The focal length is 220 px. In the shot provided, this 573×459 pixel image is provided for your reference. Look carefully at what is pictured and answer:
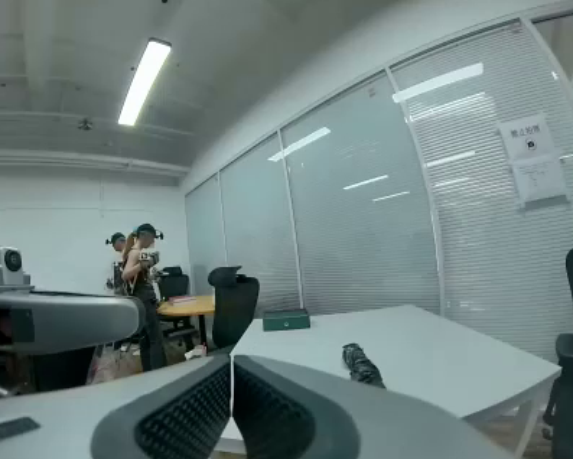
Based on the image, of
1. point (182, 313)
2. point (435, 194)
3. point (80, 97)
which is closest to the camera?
point (435, 194)

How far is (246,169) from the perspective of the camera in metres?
2.273

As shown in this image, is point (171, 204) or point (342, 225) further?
point (171, 204)

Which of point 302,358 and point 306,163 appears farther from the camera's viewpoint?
point 306,163

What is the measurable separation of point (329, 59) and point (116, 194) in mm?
2933

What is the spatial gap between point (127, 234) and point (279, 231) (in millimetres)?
2072

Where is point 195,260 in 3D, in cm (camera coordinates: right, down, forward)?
(-128.2, 44.5, 289.7)

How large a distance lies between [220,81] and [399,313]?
3.065 m

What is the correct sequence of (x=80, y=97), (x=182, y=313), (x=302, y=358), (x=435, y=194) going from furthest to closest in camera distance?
1. (x=80, y=97)
2. (x=182, y=313)
3. (x=435, y=194)
4. (x=302, y=358)

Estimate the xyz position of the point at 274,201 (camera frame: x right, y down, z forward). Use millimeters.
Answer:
(-103, -263, 2040)

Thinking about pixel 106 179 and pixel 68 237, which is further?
pixel 106 179

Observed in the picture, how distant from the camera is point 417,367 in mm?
578

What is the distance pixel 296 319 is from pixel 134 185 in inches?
112.61

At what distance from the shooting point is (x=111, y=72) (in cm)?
170.7

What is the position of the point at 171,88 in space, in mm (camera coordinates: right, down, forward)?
(-1399, -1864, 2294)

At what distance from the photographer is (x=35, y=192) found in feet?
5.138

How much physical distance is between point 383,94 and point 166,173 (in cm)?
268.0

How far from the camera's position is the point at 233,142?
7.810 feet

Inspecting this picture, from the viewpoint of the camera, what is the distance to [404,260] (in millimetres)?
1384

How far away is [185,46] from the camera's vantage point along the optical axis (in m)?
1.822

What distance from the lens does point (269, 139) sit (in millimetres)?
2075

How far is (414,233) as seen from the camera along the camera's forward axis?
4.430 ft

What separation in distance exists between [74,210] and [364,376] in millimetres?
3234
